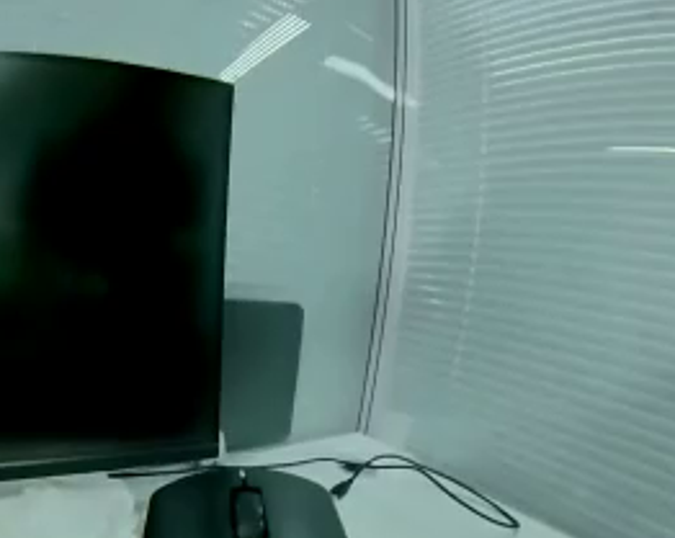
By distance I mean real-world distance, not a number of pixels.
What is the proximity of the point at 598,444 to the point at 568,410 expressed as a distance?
0.224 feet

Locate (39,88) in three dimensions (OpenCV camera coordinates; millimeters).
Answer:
(-227, -165, 264)

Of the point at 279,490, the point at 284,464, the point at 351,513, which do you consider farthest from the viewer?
the point at 284,464

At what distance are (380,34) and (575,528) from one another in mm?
960

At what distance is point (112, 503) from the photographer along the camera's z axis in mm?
292

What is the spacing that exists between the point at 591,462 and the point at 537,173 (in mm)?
453

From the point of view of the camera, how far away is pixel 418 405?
2.448ft

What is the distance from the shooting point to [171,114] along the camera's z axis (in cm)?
33.3

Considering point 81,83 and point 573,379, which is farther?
point 573,379

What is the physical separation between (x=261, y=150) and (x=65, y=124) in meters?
0.374

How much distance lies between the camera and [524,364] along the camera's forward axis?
2.035 feet

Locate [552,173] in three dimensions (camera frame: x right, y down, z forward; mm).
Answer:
(344, -164, 635)

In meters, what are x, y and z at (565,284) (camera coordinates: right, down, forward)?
(0.353, 0.009, 0.598)

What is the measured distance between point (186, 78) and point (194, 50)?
0.271 metres

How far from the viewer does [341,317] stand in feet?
2.463

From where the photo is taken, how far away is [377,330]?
0.807 metres

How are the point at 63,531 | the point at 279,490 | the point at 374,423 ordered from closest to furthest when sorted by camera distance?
the point at 279,490 → the point at 63,531 → the point at 374,423

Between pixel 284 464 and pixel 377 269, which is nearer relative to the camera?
pixel 284 464

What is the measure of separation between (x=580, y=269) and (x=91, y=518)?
71.9cm

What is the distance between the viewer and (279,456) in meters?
0.584

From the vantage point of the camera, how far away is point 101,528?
10.25 inches

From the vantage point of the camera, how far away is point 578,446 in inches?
20.73

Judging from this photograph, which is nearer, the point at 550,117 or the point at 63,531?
the point at 63,531
